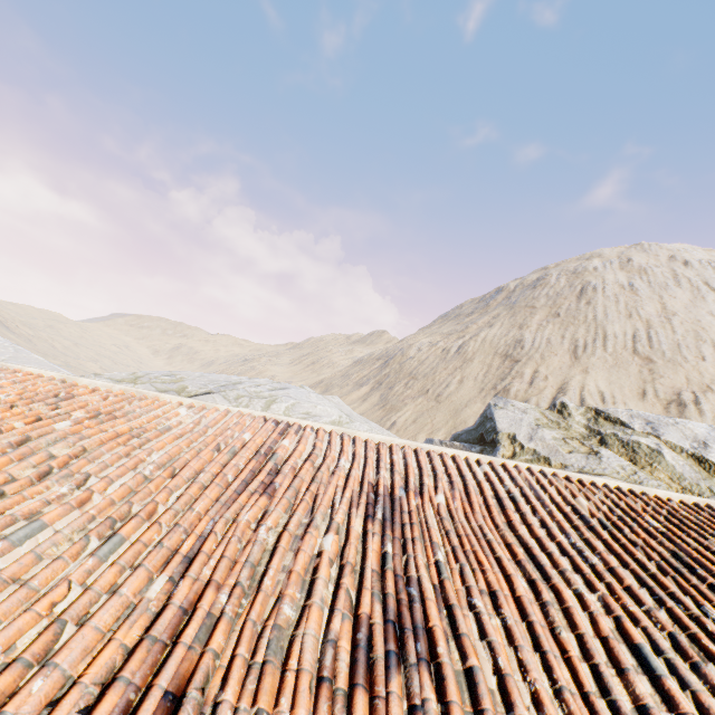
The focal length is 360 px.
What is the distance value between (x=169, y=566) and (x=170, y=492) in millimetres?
926

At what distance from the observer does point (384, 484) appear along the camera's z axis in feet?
13.4

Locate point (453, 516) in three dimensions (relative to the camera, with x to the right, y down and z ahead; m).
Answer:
(0.99, 1.66, 3.72)

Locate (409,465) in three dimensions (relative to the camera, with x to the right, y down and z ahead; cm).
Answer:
(68, 141, 467)

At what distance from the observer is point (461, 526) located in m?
3.55

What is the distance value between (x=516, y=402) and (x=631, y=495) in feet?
38.9

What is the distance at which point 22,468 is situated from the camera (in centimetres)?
323

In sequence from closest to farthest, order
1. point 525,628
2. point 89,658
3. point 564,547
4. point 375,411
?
point 89,658 < point 525,628 < point 564,547 < point 375,411

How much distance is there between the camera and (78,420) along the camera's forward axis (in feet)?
14.1

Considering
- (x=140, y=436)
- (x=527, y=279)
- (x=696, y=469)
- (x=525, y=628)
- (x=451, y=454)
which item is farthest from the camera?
(x=527, y=279)

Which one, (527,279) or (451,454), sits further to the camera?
(527,279)

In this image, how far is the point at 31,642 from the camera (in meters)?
1.86

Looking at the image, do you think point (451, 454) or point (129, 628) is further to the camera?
point (451, 454)

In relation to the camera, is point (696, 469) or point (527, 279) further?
point (527, 279)

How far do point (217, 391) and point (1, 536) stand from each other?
14.7 meters

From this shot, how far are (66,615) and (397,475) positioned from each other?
3161mm

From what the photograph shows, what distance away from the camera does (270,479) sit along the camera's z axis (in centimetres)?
381

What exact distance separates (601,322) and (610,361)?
9.49m

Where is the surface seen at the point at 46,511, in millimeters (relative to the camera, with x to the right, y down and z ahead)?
(-2461, 1215, 2828)

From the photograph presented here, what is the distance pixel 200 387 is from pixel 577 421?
16.6 m

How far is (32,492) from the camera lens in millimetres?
2949

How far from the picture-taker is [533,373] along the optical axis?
39.7m

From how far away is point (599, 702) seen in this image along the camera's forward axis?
211cm
